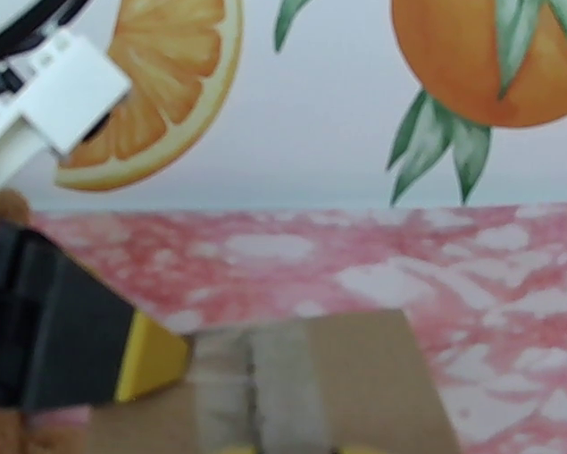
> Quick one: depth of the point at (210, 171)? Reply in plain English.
Roughly 634 millimeters from the viewpoint.
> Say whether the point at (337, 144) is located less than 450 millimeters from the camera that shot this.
no
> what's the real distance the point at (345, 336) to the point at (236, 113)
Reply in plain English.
It's about 396 millimeters.
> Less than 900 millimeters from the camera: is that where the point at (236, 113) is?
yes
